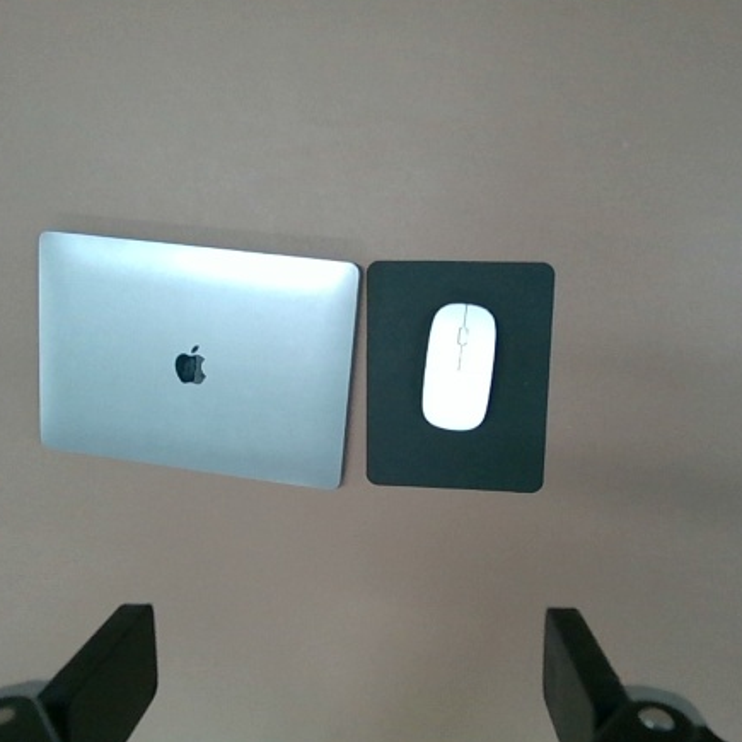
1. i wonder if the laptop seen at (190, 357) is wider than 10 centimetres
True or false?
true
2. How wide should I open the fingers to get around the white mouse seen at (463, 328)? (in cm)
5.7
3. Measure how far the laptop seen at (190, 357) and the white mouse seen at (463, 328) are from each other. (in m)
0.253
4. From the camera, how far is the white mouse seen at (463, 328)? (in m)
0.574
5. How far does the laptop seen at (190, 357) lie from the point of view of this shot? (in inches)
24.2
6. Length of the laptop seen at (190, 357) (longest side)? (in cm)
30.5
